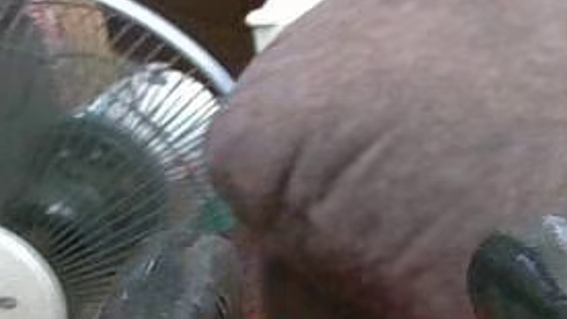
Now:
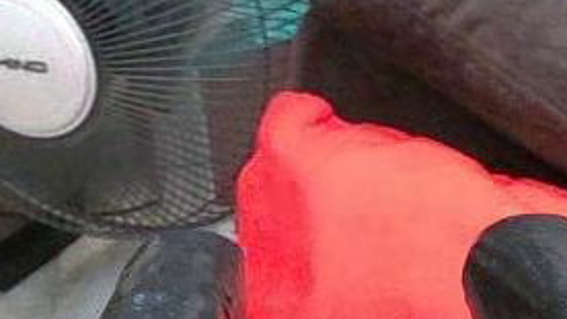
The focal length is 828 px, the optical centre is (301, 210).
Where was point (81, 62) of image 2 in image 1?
[50, 293]
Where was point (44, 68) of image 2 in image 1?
[13, 303]
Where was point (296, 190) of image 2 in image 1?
out of view
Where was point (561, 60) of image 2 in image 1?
hidden
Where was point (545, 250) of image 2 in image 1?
on the gripper
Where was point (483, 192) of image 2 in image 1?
out of view
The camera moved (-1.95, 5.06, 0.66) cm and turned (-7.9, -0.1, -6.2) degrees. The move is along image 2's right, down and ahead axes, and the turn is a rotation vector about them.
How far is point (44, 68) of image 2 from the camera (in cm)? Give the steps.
In image 1: (13, 303)
Lens distortion: small
Without the rotation = (13, 303) rotated by (7.9, 0.1, 6.2) degrees = (13, 157)
Disparity in y = 157 - 68 = 89 px
Pixels from centre = 157 - 210 = -53 px
Depth = (focal length * move down - pixels from centre * move ahead) / disparity = (828 * 5.06 - (-53) * 0.66) / 89 = (4189.68 - (-34.98)) / 89 = 4224.66 / 89 = 47.5 cm
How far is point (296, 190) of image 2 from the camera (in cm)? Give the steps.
In image 1: out of view, so can't triangulate
Depth ≈ 29.9 cm
